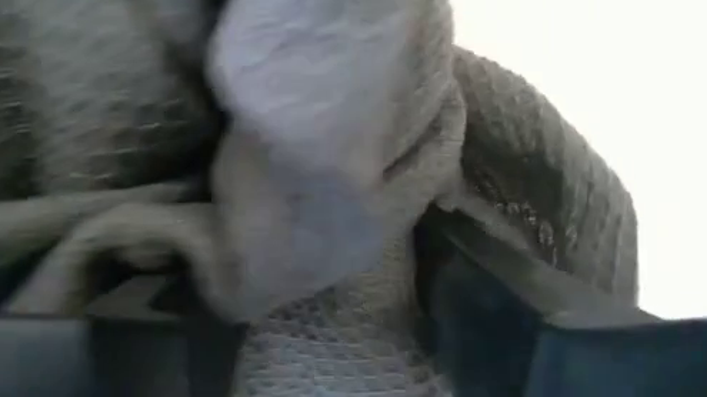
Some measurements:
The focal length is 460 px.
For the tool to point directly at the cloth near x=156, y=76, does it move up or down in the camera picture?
Up
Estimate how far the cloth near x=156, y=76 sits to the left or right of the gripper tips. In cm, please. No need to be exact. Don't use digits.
Four centimetres to the left
